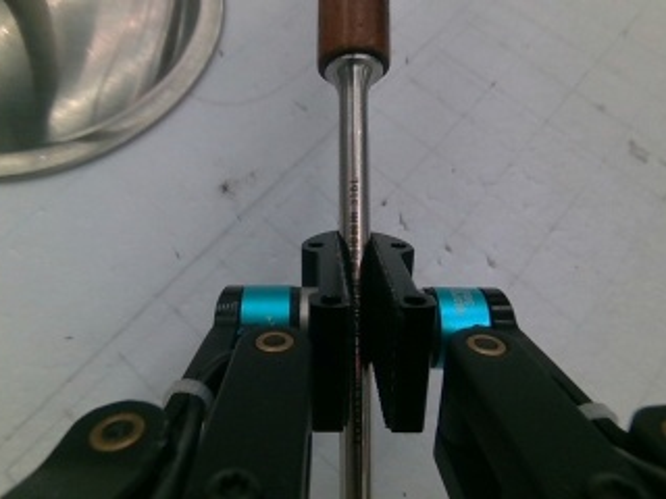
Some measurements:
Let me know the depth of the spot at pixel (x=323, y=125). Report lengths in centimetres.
It's roughly 16.2 cm from the lens.
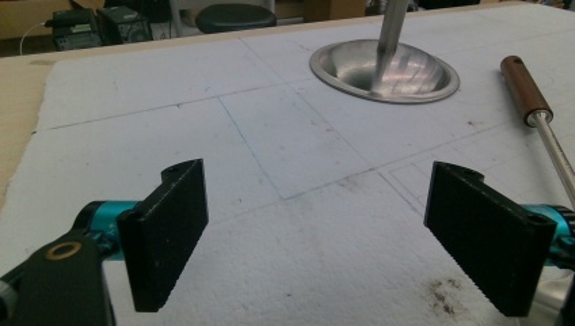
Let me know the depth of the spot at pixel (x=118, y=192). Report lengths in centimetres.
It's roughly 16.3 cm from the lens.
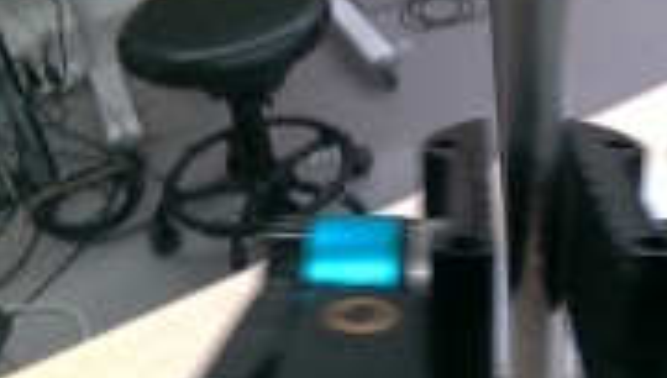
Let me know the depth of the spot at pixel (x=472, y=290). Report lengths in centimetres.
It's roughly 8.1 cm from the lens.
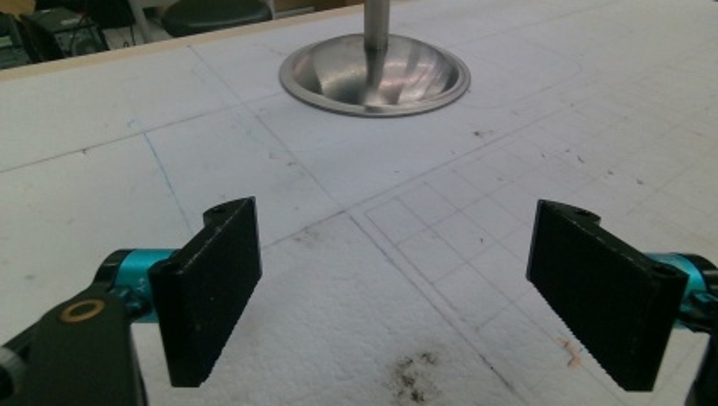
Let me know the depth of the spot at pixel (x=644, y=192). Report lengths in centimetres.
It's roughly 19.0 cm from the lens.
